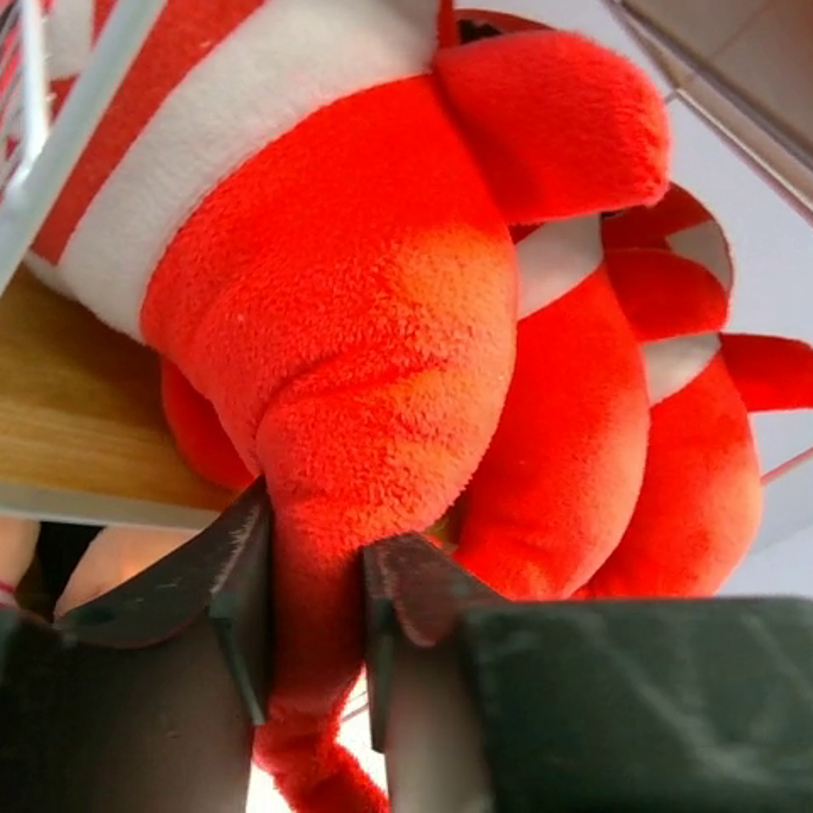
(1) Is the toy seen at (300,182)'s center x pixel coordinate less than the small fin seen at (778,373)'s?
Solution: Yes.
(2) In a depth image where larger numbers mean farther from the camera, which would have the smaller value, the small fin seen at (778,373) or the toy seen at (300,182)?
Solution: The toy.
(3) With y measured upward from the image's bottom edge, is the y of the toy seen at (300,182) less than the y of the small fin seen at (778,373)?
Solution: No.
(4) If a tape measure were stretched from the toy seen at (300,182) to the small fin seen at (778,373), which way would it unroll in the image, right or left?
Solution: Right.
